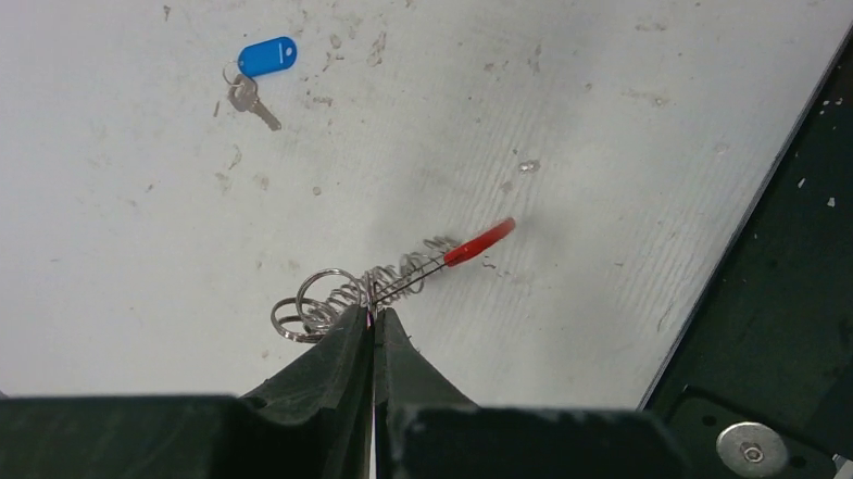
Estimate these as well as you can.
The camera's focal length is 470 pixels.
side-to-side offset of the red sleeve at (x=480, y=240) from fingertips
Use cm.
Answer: 5.9cm right
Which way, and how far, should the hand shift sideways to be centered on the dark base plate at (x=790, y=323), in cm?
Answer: 20.1cm right
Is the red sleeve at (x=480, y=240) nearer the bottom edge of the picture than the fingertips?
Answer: no
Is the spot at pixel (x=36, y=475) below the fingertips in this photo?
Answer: yes
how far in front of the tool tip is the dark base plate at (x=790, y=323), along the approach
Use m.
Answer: 0.042m
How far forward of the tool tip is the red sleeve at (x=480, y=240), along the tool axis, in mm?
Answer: 111mm
